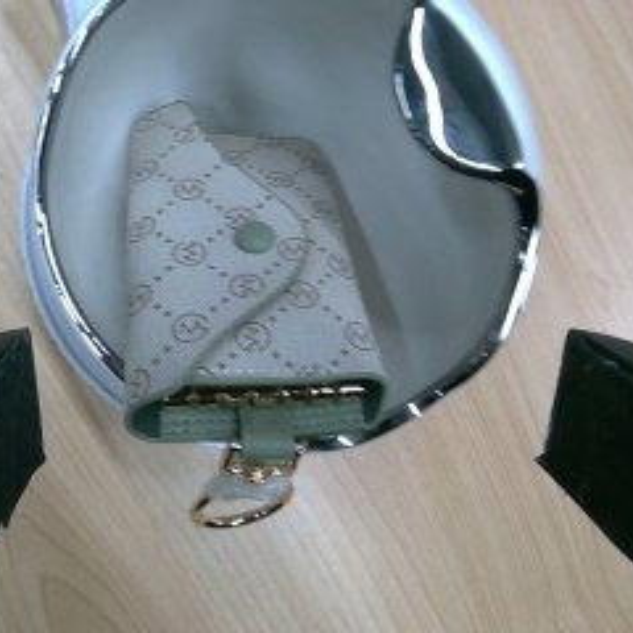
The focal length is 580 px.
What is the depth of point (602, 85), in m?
0.284
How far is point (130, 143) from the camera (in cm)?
17.8
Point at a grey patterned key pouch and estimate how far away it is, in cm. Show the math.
Pixel: (254, 375)
Endpoints: (130, 315), (365, 315)
Apparent span = 365 - 130 = 235 px
True span ~ 5.8 cm
Distance = focal length * true span / apparent span = 580 * 5.8 / 235 = 14.3 cm
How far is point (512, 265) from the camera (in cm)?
14.0
